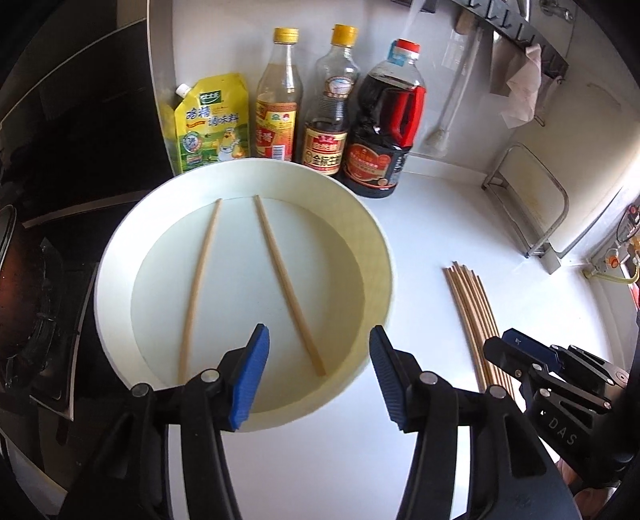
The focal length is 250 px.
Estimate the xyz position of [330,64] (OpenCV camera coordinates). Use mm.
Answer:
(14, -258, 231)

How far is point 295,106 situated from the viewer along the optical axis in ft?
0.91

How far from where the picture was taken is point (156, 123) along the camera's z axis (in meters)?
0.24

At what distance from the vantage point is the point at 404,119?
27.5 cm

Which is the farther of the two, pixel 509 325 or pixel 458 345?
pixel 509 325

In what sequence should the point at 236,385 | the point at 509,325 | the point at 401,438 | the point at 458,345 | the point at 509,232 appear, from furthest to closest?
1. the point at 509,232
2. the point at 509,325
3. the point at 458,345
4. the point at 401,438
5. the point at 236,385

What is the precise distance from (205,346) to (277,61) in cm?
34.3

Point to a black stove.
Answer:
[48,260]

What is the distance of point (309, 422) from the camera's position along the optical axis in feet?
0.65

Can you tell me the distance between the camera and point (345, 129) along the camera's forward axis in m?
0.32

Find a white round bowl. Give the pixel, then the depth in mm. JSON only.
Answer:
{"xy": [120, 248], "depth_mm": 198}

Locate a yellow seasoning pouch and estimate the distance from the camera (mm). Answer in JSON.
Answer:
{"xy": [212, 124], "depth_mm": 316}

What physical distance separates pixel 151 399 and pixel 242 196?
0.951 ft

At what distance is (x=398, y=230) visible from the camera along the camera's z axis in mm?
354

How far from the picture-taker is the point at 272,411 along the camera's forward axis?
17.4cm

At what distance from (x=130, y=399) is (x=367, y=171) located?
0.37 metres

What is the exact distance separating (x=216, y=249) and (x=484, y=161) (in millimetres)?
580

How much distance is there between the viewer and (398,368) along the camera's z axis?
0.271 ft

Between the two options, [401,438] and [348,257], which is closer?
[401,438]

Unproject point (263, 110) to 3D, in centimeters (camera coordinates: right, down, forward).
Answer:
(-7.5, -21.3, 27.5)
